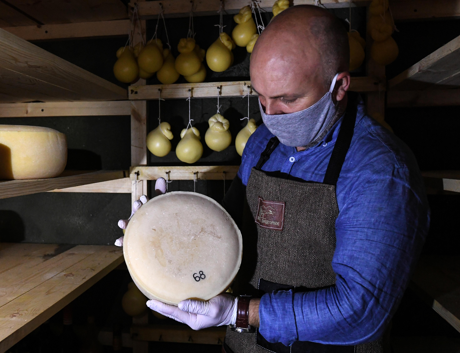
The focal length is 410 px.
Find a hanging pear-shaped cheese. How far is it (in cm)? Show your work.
Position in the image: (244, 27)
Opposite edges: (241, 46), (247, 6)
Span in pixels = √((247 - 241)² + (46 - 6)²) = 40 px
Actual span ≈ 11.4 cm
Distance from the camera = focal length × actual span / span in pixels = 410 × 11.4 / 40 = 116.8 cm
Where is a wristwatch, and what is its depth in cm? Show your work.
Position in the image: (243, 316)
Opposite edges: (242, 332), (243, 295)
Span in pixels = √((243 - 242)² + (332 - 295)²) = 37 px
Actual span ≈ 6.8 cm
Distance from the camera = focal length × actual span / span in pixels = 410 × 6.8 / 37 = 75.4 cm
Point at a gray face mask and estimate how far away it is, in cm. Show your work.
Position in the image: (304, 122)
Opposite edges: (272, 133), (337, 109)
Span in pixels = √((337 - 272)² + (133 - 109)²) = 69 px
Actual span ≈ 13.2 cm
Distance from the camera = focal length × actual span / span in pixels = 410 × 13.2 / 69 = 78.4 cm
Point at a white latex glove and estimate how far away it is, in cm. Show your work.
Position in the image: (200, 311)
Opposite edges: (146, 305), (236, 311)
Span in pixels = √((236 - 146)² + (311 - 305)²) = 90 px
Actual span ≈ 16.2 cm
Distance from the camera = focal length × actual span / span in pixels = 410 × 16.2 / 90 = 73.8 cm
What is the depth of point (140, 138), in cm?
130.9
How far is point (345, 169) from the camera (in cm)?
77.4
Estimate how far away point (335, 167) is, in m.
0.781
